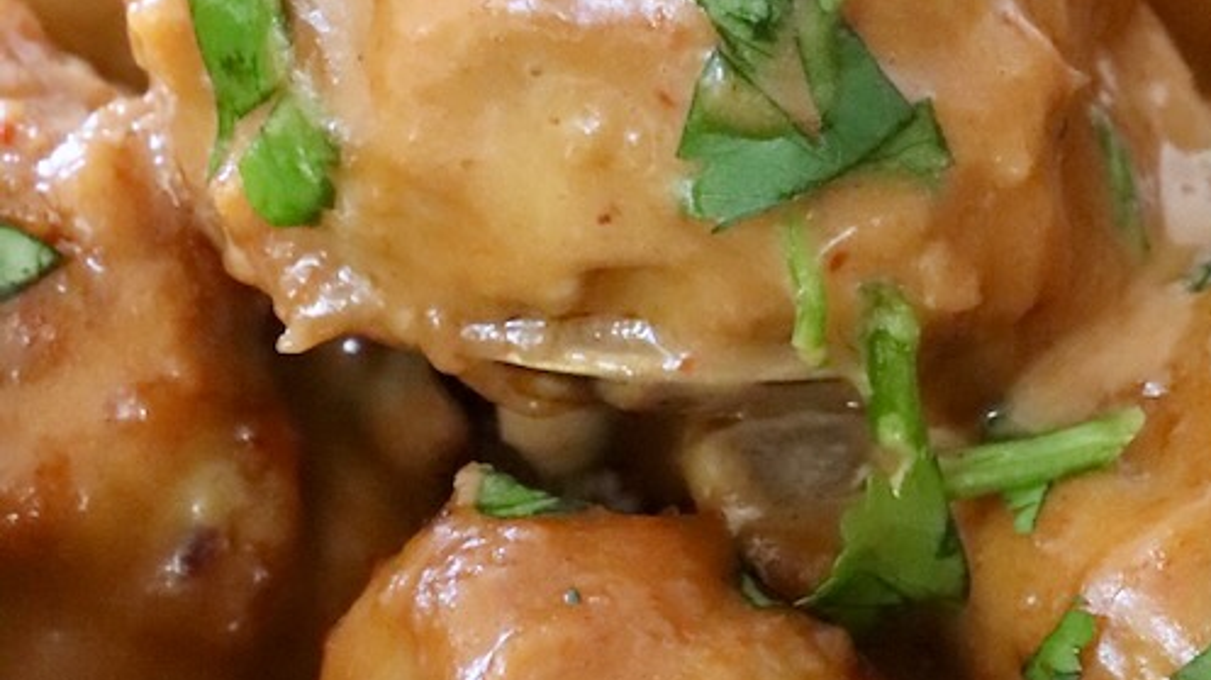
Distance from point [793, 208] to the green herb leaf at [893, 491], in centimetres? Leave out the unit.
1.4
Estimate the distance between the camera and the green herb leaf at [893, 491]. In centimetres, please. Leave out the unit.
21.0
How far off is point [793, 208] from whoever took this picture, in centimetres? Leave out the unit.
20.3
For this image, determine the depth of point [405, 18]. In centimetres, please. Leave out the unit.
20.2
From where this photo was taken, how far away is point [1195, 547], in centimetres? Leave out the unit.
20.6
